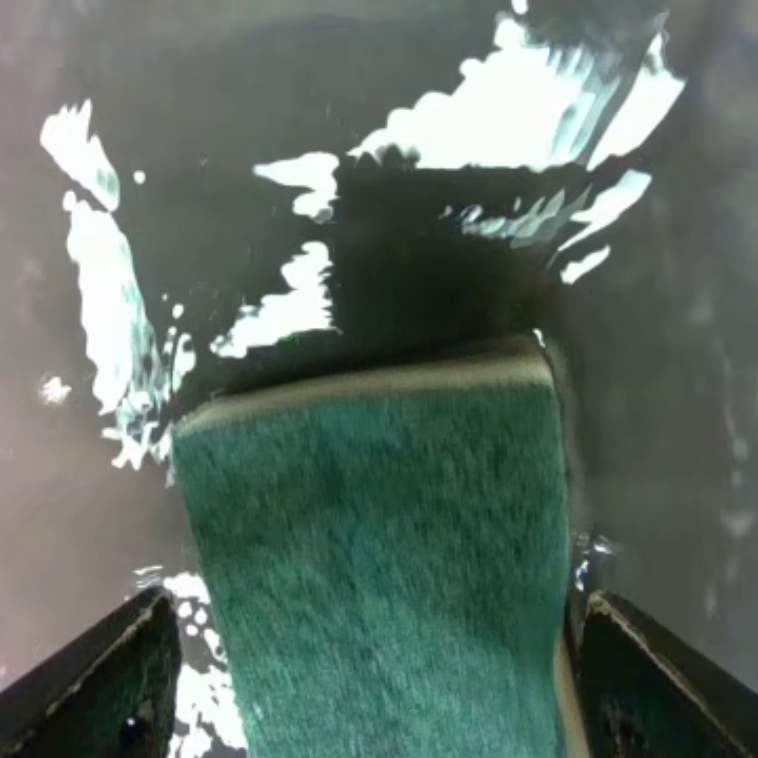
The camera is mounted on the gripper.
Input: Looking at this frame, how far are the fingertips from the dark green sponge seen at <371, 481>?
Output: 0.02 meters.
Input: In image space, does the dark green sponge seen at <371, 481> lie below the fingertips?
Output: No.
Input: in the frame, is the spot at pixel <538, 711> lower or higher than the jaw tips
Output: Lower.
